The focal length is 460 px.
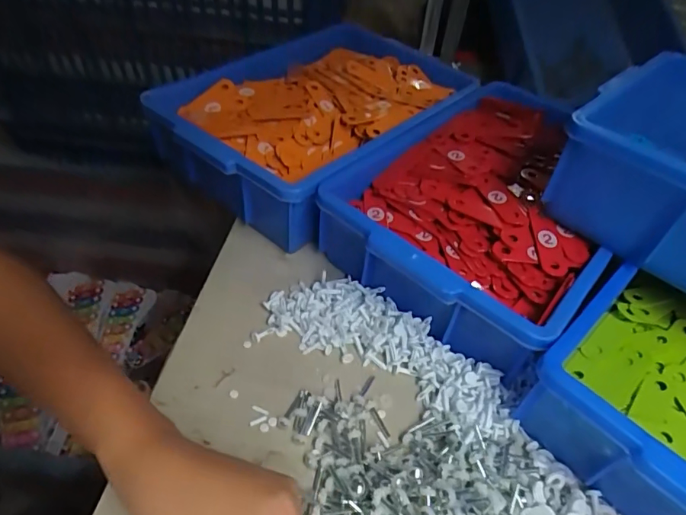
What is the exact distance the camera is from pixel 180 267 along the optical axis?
114.8 cm

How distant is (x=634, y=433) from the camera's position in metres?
0.291

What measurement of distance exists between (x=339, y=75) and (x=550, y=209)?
306 millimetres

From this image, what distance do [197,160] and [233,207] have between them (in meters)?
0.065

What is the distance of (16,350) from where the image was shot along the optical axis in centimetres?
32.3

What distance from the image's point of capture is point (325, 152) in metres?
0.506

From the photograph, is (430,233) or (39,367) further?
(430,233)

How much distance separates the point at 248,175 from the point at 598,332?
0.348 meters

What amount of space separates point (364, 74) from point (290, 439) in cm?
43.6

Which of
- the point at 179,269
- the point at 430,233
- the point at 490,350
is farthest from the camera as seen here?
the point at 179,269

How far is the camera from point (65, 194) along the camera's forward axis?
1.078 m

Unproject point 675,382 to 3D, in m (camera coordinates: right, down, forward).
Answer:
(0.271, 0.102, 0.375)

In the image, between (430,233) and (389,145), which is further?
(389,145)

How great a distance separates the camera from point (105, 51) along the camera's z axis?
919 mm

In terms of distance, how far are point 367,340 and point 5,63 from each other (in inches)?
41.71

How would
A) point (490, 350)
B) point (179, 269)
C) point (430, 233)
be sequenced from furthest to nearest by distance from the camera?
point (179, 269), point (430, 233), point (490, 350)

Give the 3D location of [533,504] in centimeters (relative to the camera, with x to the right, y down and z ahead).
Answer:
(13.7, 17.8, 33.1)

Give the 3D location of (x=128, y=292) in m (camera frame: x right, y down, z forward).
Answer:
(-0.540, 0.087, 1.160)

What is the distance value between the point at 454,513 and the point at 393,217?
26.0 centimetres

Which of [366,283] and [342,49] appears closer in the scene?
[366,283]

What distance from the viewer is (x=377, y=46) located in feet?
1.977

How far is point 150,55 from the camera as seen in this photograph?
91.3 cm

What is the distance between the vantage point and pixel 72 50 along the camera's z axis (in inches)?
36.64
